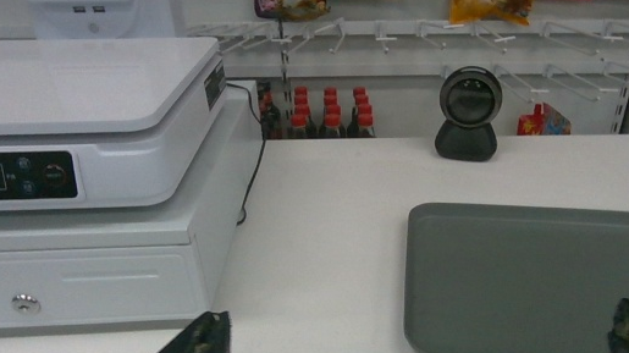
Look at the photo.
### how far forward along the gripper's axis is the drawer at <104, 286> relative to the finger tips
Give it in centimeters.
~24.0 cm

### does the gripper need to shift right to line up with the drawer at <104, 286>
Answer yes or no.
no

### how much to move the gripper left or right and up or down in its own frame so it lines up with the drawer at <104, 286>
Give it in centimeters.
left by 22.5 cm and down by 18.6 cm

